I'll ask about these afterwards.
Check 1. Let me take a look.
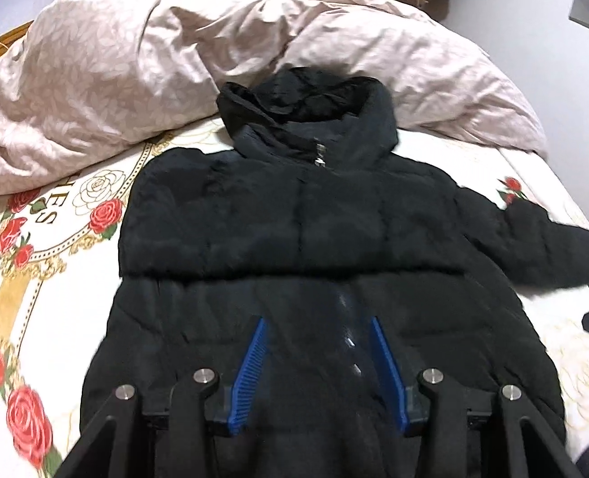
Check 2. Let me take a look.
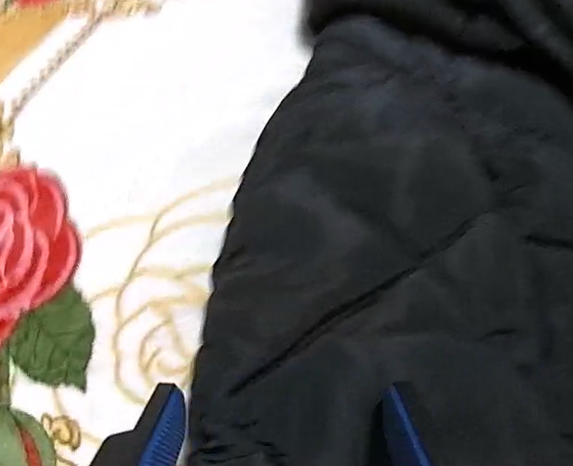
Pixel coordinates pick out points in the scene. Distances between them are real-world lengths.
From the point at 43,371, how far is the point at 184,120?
about 14.9 centimeters
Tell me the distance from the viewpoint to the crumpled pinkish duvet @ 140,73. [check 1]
about 33.1 centimeters
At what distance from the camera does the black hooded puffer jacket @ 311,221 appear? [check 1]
about 27.2 centimeters
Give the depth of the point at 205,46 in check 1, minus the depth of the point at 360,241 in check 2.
25.0 centimeters
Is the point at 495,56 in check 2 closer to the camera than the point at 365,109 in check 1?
yes
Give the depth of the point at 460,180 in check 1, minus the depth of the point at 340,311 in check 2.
30.7 centimeters
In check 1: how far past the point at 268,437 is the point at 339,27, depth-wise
about 25.4 centimeters
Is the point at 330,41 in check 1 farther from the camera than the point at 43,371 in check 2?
yes
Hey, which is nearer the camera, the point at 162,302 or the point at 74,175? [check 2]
the point at 162,302
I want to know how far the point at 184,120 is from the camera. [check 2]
about 24.0 centimeters
